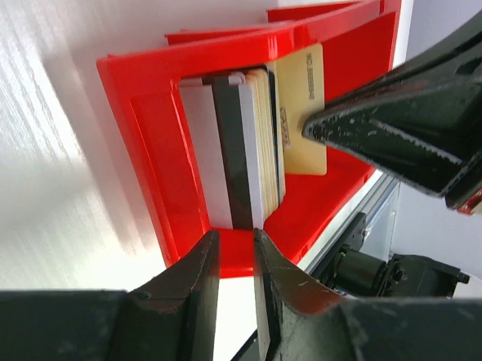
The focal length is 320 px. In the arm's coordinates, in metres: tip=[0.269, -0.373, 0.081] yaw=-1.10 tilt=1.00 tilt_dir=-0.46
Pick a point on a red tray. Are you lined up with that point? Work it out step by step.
Red tray: pixel (348, 42)
Where the gripper would land if lowered straight down: (205, 226)
Error right in the picture: about 0.135 m
Error up in the picture: about 0.093 m
Picture right, in the arm's axes = (cos(yaw), sin(yaw)) = (cos(-1.10), sin(-1.10)) = (0.454, -0.891)
Picture up, in the arm's axes = (-sin(yaw), cos(yaw)) = (0.891, 0.454)
Move = error right * picture right + error up * picture up = 0.135 * (0.454, -0.891) + 0.093 * (0.891, 0.454) = (0.144, -0.078) m
New position = tip + move = (0.269, -0.373) + (0.144, -0.078) = (0.413, -0.451) m
Length of the move = sqrt(0.144^2 + (-0.078)^2) = 0.164 m
Lined up (within 0.02 m)? 0.164 >= 0.02, so no
